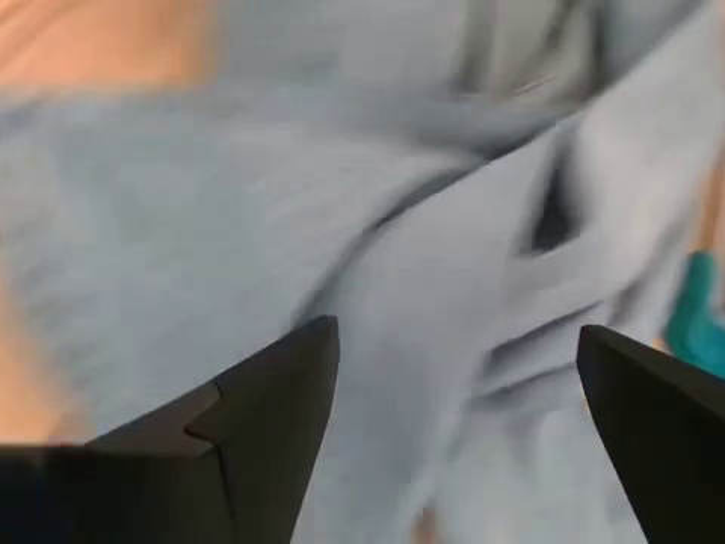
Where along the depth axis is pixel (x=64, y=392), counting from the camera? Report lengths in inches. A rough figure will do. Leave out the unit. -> 7
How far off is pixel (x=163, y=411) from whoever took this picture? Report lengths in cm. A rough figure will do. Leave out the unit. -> 7
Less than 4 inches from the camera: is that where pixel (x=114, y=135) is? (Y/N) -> N.
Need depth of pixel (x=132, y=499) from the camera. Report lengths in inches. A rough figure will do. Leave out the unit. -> 2
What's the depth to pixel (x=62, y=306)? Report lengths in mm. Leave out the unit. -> 172
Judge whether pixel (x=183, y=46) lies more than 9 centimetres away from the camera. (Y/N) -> Y.
